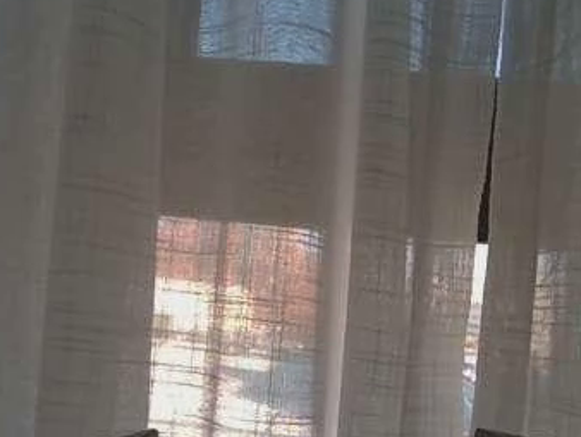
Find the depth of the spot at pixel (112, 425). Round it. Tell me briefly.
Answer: It's roughly 97 centimeters from the lens.
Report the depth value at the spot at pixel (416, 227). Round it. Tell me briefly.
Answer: Its depth is about 108 centimeters.
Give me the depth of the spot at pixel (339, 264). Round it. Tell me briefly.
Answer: Around 105 centimeters.
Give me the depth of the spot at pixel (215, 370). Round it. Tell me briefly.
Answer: Somewhere near 101 centimeters.
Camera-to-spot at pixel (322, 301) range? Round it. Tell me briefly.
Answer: Approximately 104 centimeters.
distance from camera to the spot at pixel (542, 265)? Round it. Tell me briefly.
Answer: About 103 centimeters from the camera.
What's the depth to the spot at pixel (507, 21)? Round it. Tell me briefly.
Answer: About 112 centimeters.
